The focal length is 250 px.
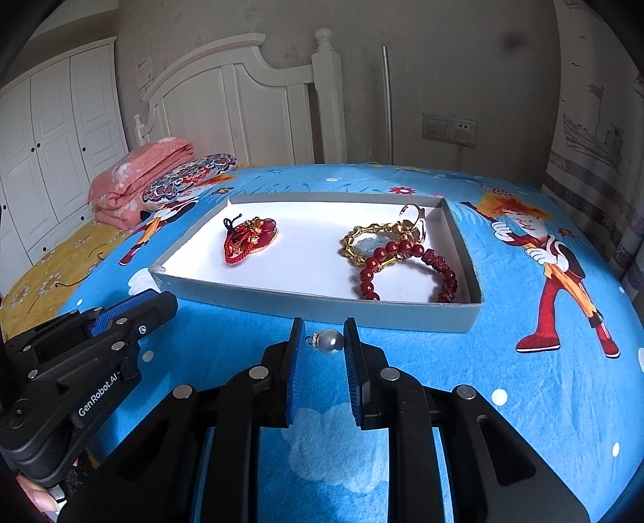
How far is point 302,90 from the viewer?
2.324ft

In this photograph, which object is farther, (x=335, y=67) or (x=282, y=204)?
(x=335, y=67)

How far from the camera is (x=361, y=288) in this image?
19.7cm

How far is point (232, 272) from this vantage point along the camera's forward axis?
0.244 m

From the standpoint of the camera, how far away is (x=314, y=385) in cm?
14.7

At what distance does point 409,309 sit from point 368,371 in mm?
84

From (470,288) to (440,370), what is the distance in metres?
0.069

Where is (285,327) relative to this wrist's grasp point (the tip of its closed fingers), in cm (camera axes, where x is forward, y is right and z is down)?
(5.8, -3.1, 1.1)

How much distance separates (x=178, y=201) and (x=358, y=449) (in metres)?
0.515

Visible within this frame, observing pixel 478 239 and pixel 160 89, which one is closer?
pixel 478 239

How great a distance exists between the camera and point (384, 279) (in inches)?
8.47

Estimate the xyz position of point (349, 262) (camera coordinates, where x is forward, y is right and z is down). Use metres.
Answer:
(0.237, 0.024, -0.003)

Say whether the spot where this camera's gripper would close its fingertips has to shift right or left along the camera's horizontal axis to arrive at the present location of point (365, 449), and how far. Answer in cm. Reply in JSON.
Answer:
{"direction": "right", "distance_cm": 2.2}

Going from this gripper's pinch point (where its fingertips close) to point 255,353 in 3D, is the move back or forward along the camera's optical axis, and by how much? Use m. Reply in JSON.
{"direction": "forward", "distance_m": 0.040}

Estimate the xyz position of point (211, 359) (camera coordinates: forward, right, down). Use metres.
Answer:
(0.166, -0.086, 0.071)

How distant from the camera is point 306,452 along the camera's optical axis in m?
0.112

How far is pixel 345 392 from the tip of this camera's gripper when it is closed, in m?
0.046

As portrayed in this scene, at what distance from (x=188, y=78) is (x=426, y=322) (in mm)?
1391

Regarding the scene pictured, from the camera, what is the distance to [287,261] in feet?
0.817

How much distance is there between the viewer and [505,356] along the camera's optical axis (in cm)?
13.9

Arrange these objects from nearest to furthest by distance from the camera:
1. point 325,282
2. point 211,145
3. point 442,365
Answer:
point 442,365
point 325,282
point 211,145

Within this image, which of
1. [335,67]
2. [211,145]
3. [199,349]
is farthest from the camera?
[211,145]

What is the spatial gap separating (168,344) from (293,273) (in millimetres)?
135

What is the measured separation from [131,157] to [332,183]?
1.142 metres

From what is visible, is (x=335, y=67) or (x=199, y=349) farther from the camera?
(x=335, y=67)

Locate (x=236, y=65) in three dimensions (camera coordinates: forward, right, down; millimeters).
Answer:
(720, -358, -820)

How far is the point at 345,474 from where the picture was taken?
0.327 ft
